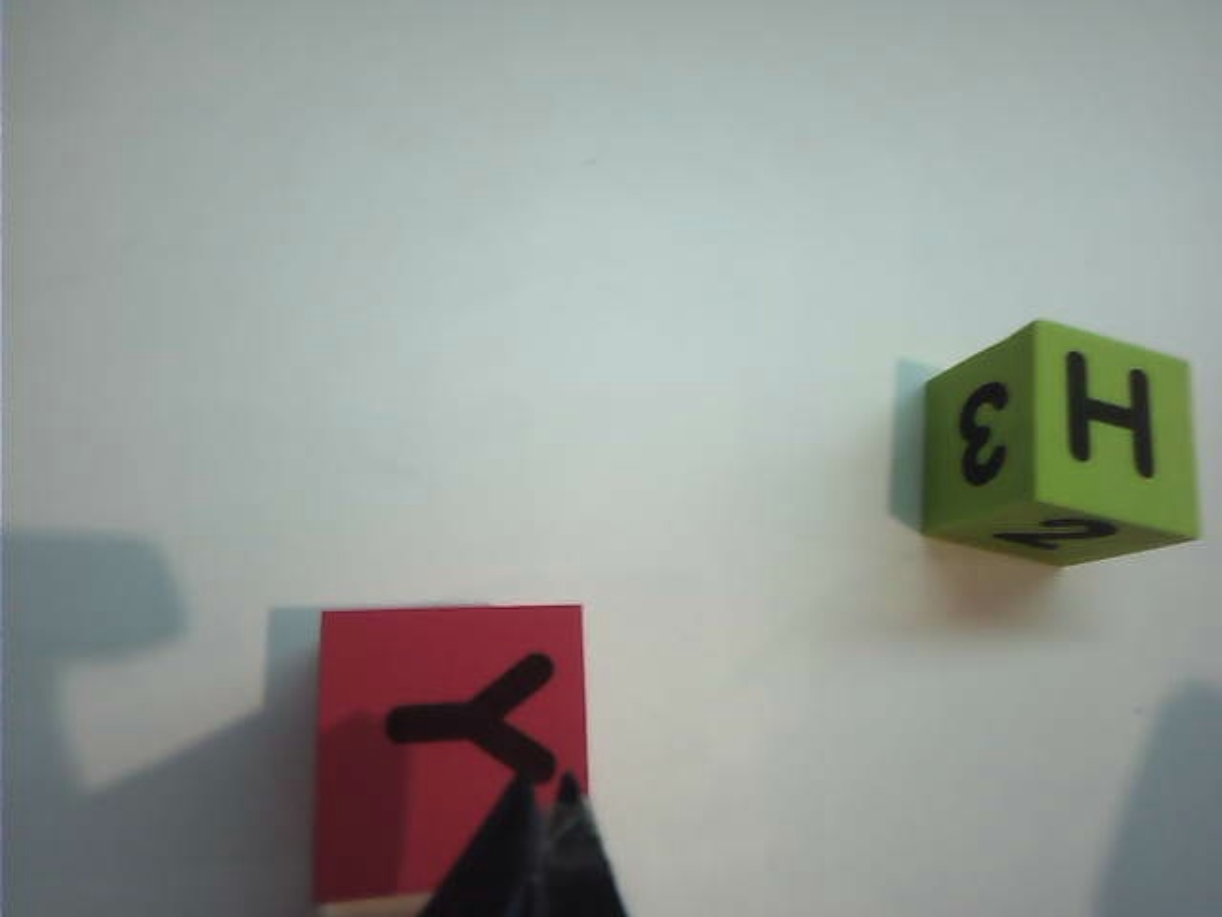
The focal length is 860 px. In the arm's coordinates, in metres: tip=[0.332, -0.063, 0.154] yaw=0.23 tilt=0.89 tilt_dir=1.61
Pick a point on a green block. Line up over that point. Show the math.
Green block: pixel (1064, 446)
Going straight down, the gripper lands at: (483, 799)
Error right in the image ≈ 0.139 m
Error up in the image ≈ 0.086 m
Image right, in the arm's axes = (cos(yaw), sin(yaw)) = (cos(0.23), sin(0.23)) = (0.974, 0.228)
Image up, in the arm's axes = (-sin(yaw), cos(yaw)) = (-0.228, 0.974)
Move = error right × image right + error up × image up = 0.139 × (0.974, 0.228) + 0.086 × (-0.228, 0.974) = (0.116, 0.115) m
Goal = tip + move = (0.332, -0.063) + (0.116, 0.115) = (0.448, 0.052) m
Distance to move = √(0.116² + 0.115²) = 0.163 m
Already lined up (within 0.02 m)? 0.163 ≥ 0.02, so no
